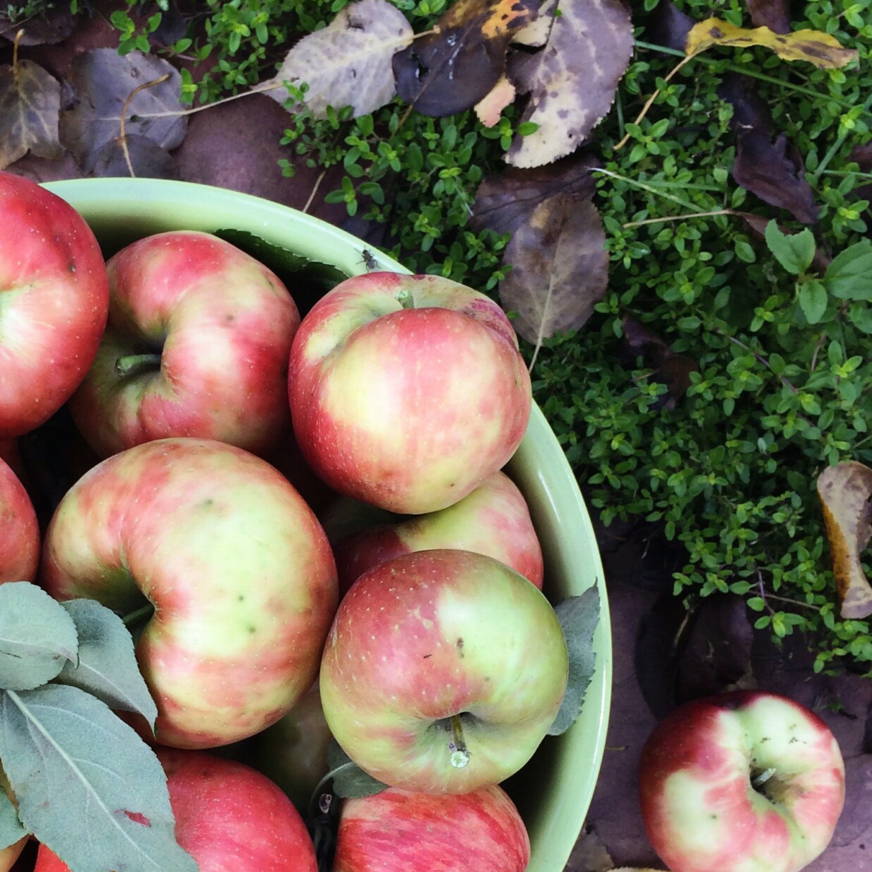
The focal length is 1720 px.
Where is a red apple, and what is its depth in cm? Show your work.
Position in the image: (201, 581)
Opposite edges: (117, 454), (284, 711)
Span in the image = sqrt((284 - 117)^2 + (711 - 454)^2) = 306 px
Actual span ≈ 8.1 cm
Distance from the camera = focal length * actual span / span in the image = 1720 * 8.1 / 306 = 45.5 cm
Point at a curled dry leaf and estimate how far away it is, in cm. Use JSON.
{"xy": [569, 59], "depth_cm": 58.0}
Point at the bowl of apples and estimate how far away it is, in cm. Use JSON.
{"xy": [108, 646], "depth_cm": 44.2}
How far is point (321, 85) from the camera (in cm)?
59.6
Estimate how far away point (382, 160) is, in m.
0.596
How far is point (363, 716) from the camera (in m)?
0.448
